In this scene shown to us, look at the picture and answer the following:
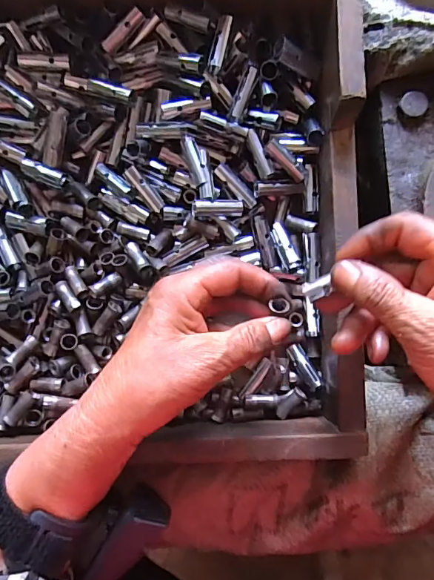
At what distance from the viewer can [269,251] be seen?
0.331m

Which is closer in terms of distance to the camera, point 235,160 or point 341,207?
point 341,207

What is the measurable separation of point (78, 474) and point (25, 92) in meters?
0.262

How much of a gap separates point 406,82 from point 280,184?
0.111 metres

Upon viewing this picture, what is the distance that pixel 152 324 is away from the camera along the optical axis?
23.4 centimetres

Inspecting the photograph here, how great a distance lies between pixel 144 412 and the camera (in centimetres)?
22.1

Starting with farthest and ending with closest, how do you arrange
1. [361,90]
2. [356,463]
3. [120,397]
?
[356,463]
[361,90]
[120,397]

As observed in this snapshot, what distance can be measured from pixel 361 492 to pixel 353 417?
60 millimetres

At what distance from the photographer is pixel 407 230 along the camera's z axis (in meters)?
0.230

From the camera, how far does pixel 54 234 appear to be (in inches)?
12.60

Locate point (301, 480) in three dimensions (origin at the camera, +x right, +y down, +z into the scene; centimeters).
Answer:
(6.4, 14.5, 32.7)

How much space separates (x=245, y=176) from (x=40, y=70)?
6.65 inches

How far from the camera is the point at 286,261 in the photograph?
325 mm

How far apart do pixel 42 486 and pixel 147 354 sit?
0.289 ft

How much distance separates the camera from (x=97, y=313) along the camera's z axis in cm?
31.8

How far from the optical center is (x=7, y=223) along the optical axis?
12.95 inches

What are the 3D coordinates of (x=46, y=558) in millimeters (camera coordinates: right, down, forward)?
(-90, 141, 226)

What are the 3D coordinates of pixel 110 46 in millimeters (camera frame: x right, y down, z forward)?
(-77, -175, 309)

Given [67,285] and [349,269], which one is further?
[67,285]

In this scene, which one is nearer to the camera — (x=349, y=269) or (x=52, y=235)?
(x=349, y=269)

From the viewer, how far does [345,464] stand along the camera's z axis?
1.019 ft

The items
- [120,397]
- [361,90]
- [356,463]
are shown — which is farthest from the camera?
[356,463]

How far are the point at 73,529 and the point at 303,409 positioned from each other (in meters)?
0.176
